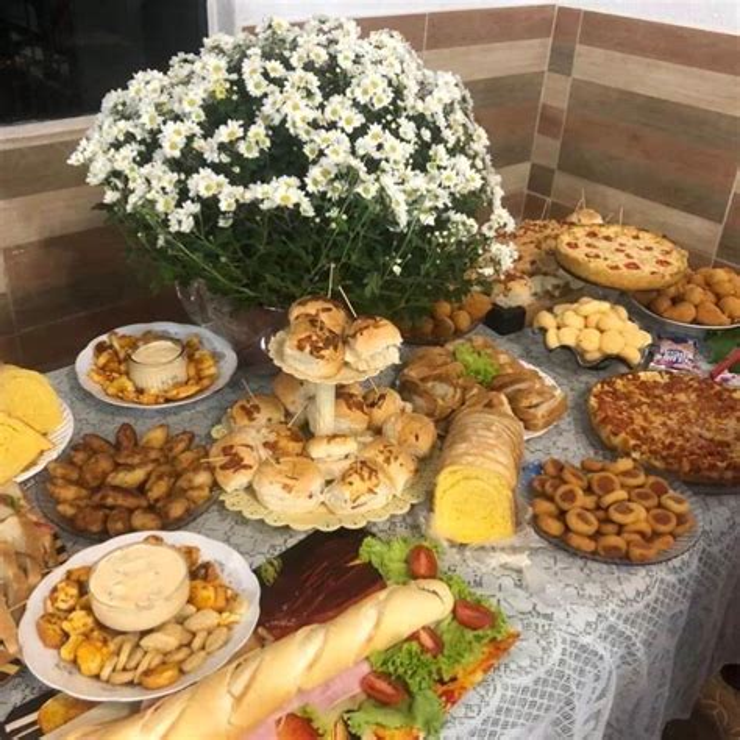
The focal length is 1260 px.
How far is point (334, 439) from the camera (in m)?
1.609
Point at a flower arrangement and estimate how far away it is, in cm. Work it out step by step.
Position in the image: (302, 169)
Edge pixels: (86, 138), (498, 200)
Apparent size = sqrt((498 - 86)^2 + (200 - 138)^2) = 417 px
True size: about 52.5 cm
Depth = focal length * true size / apparent size = 1260 * 52.5 / 417 = 158.6 cm
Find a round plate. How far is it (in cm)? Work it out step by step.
Position in the image: (110, 692)
Edge pixels: (25, 661), (256, 579)
Apparent size = sqrt((256 - 25)^2 + (661 - 579)^2) = 245 px
True size: about 26.4 cm
Depth = focal length * true size / apparent size = 1260 * 26.4 / 245 = 135.8 cm
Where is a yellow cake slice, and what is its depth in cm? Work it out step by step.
Position in the image: (472, 506)
Edge pixels: (436, 486), (515, 528)
Apparent size = sqrt((515 - 436)^2 + (528 - 486)^2) = 89 px
True size: about 11.1 cm
Depth = focal length * true size / apparent size = 1260 * 11.1 / 89 = 157.1 cm
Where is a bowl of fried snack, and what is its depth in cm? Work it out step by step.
Position in the image: (152, 648)
Edge pixels: (24, 651), (258, 586)
Apparent size = sqrt((258 - 24)^2 + (651 - 586)^2) = 243 px
True size: about 26.7 cm
Depth = focal length * true size / apparent size = 1260 * 26.7 / 243 = 138.4 cm
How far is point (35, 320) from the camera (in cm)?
224.0
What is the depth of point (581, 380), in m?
1.942
